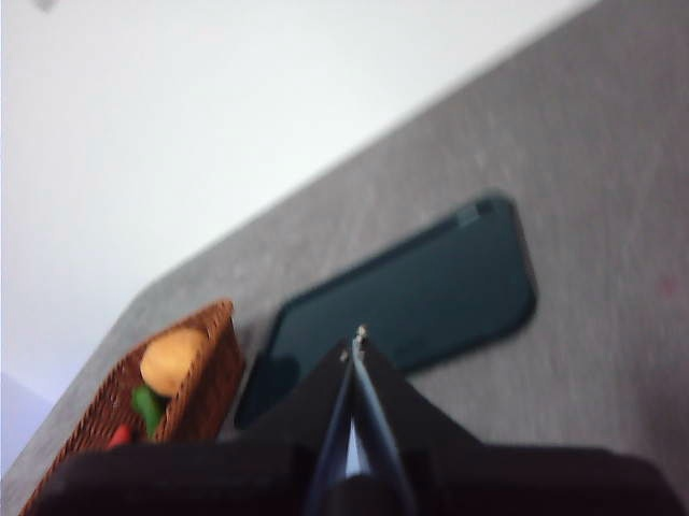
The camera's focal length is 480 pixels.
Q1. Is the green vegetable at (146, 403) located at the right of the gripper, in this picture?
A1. nope

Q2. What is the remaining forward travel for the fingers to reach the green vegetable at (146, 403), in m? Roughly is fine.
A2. 0.28

